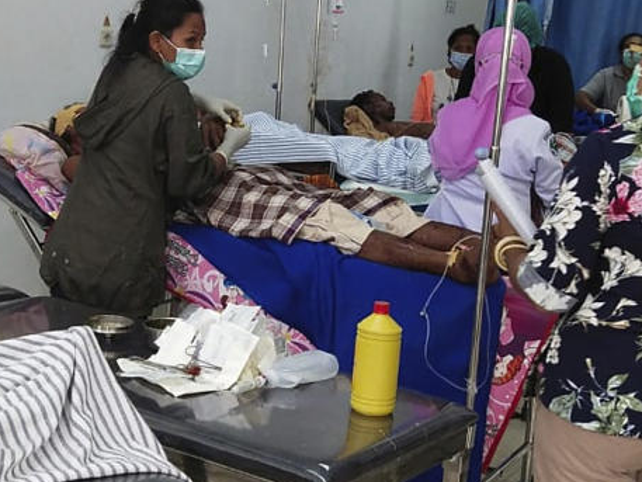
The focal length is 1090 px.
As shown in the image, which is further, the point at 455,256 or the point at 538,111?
the point at 538,111

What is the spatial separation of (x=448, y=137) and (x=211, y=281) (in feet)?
2.77

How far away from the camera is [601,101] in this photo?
6759 mm

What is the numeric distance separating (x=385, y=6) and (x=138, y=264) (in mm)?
5078

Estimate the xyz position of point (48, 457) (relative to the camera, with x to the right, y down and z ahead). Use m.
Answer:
(-0.41, 0.33, 1.64)

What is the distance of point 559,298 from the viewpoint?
76.8 inches

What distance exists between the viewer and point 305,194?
3358mm

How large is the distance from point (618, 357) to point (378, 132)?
155 inches

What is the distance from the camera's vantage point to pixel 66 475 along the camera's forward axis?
1617 mm

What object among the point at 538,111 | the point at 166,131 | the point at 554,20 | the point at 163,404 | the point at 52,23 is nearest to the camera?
the point at 163,404

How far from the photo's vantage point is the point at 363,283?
309cm

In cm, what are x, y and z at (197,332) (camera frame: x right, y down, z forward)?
(-25, 19, 224)

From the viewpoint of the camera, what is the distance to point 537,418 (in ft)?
7.09

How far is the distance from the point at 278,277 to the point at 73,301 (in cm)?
65

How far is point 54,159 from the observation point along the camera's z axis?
3374 millimetres

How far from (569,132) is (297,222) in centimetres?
136

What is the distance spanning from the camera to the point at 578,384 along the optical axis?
2013 millimetres

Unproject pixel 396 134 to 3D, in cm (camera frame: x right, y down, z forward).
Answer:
(40, -57, 592)

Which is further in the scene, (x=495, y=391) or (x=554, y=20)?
(x=554, y=20)

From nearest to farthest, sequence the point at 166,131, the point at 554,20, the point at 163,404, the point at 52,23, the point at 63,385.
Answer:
the point at 63,385 < the point at 163,404 < the point at 166,131 < the point at 52,23 < the point at 554,20

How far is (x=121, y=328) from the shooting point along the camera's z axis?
2468 mm

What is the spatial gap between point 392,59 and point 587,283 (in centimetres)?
607

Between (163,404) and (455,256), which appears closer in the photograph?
(163,404)
